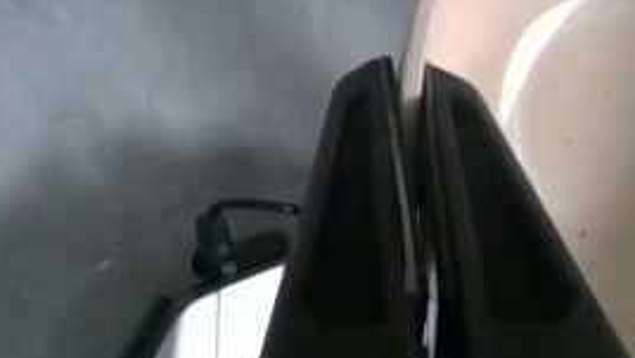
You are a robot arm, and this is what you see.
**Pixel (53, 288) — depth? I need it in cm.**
72.1

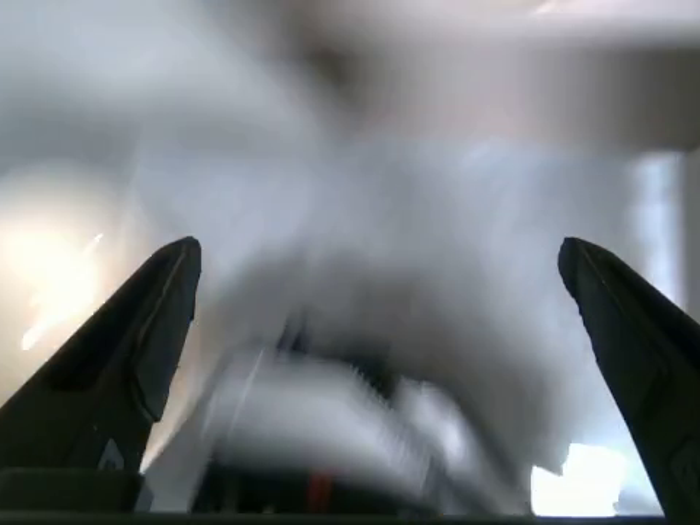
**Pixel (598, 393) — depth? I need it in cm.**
67.4

